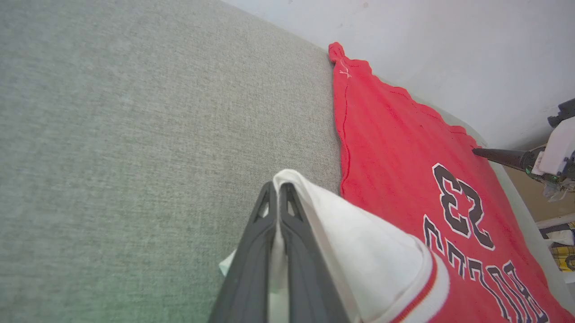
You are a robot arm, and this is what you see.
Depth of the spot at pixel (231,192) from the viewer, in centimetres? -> Close to 12.0 cm.
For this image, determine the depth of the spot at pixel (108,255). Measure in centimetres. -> The camera is 8.4 cm from the spot at pixel (108,255).
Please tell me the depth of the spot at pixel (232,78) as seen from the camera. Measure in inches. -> Somewhere near 6.7 in.
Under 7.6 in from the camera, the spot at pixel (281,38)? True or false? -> False.
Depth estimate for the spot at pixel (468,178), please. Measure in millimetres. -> The spot at pixel (468,178) sits about 270 mm away.
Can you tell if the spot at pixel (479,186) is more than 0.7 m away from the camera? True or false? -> False.
